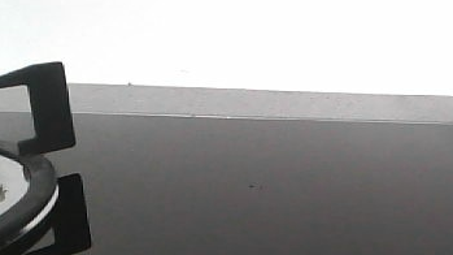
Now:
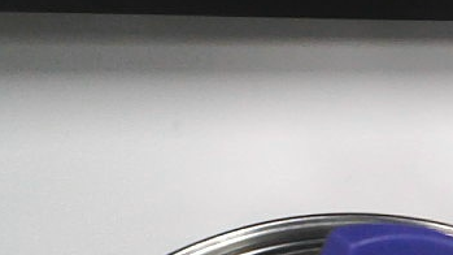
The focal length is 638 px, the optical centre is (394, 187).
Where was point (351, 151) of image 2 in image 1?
out of view
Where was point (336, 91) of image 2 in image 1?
out of view
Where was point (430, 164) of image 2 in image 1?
out of view
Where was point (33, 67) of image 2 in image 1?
out of view
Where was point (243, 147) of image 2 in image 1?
out of view
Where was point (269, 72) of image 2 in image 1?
out of view
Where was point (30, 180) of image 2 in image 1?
out of view
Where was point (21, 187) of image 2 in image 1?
out of view
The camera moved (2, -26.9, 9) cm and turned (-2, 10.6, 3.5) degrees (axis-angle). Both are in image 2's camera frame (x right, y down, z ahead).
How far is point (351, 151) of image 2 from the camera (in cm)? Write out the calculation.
Match in image 1: out of view, so can't triangulate
Depth ≈ 39.8 cm
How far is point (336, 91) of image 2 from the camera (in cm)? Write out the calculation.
Match in image 1: out of view, so can't triangulate
Depth ≈ 38.1 cm
